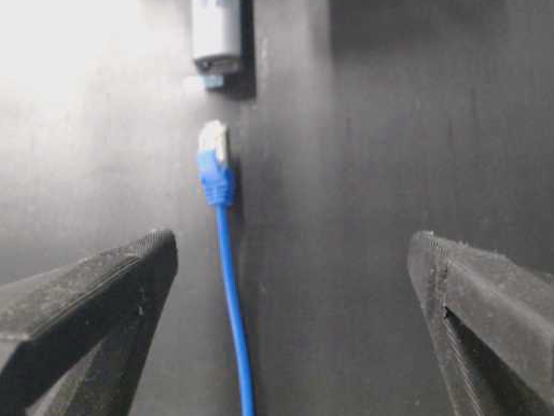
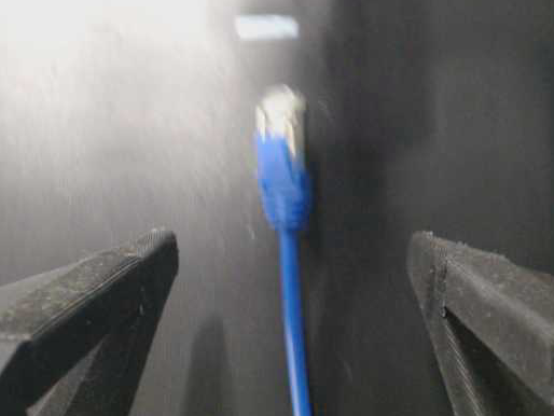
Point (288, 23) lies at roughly 204 millimeters from the camera.
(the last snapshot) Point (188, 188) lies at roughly 193 millimeters from the camera.
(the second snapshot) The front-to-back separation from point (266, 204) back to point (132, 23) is 34 millimeters.
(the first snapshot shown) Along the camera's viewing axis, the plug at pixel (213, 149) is 288 millimeters out.
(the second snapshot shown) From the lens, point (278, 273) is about 185 millimeters away.
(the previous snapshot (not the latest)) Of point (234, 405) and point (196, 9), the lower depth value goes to point (234, 405).
